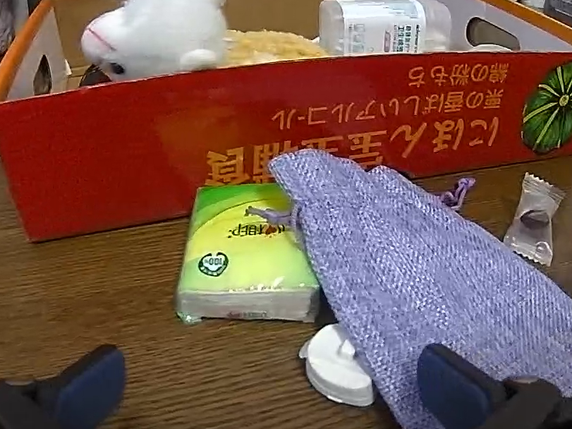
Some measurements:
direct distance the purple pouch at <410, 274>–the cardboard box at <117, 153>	12.7 centimeters
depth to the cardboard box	21.2 centimeters
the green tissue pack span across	4.4 centimeters
